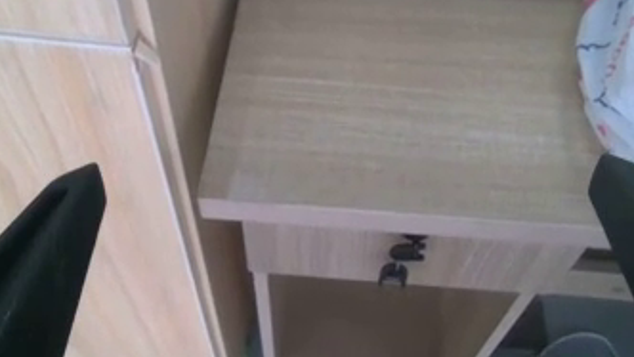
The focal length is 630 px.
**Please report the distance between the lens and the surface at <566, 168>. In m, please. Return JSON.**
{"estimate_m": 0.492}

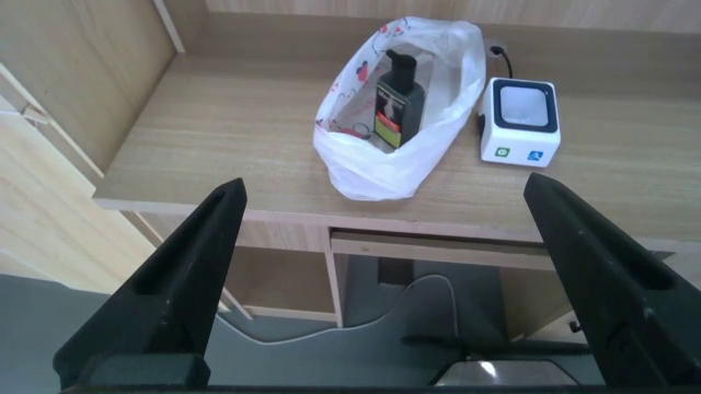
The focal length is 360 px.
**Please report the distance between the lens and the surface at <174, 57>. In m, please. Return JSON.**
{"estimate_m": 0.632}

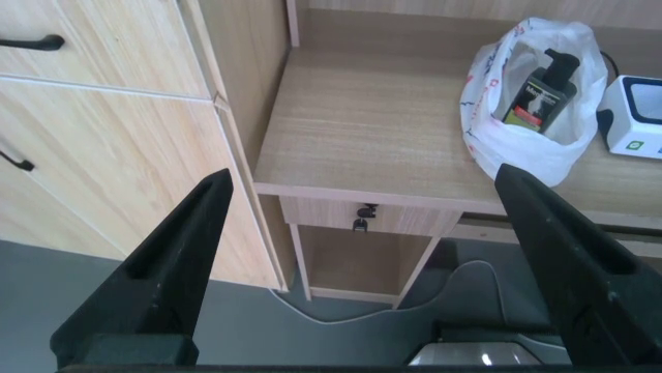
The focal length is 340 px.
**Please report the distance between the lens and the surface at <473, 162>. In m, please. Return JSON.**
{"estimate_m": 0.491}

